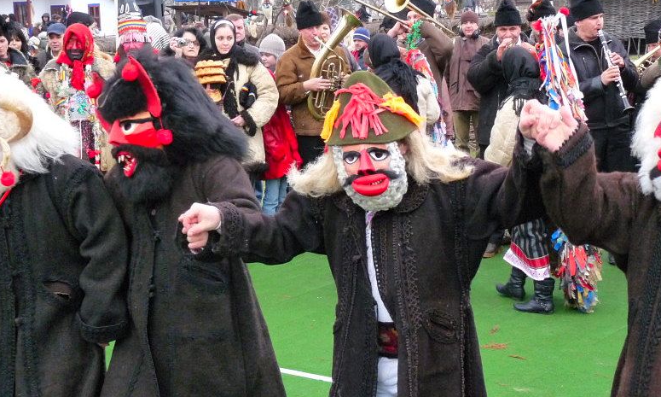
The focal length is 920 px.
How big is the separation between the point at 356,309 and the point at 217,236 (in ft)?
1.91

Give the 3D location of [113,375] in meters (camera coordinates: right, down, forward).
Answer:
(-0.89, 0.72, 3.78)

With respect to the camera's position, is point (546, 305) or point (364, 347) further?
point (546, 305)

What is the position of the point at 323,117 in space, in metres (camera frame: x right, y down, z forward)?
(-0.06, -0.74, 8.29)

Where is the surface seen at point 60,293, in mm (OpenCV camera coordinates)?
(-1124, 394, 3841)

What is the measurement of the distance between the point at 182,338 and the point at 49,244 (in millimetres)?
693

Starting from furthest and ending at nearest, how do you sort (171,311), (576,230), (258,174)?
1. (258,174)
2. (171,311)
3. (576,230)

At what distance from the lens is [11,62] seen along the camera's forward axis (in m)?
10.4

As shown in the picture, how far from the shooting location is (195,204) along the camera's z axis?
10.8ft

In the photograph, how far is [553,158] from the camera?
287 centimetres

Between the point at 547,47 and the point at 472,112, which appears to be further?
the point at 472,112

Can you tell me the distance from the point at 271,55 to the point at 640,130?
8.16 metres

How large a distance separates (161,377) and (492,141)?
310 cm

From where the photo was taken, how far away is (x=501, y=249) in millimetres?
8317

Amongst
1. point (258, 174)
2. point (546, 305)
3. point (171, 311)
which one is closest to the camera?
point (171, 311)

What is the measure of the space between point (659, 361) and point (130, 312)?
6.76 ft

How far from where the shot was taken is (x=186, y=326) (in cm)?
371

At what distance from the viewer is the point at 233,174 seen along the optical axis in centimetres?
377

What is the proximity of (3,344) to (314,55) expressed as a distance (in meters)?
5.30

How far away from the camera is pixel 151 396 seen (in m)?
3.70

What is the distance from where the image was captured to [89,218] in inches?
149

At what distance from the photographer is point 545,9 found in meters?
6.68

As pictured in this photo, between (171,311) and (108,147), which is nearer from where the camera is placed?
(171,311)
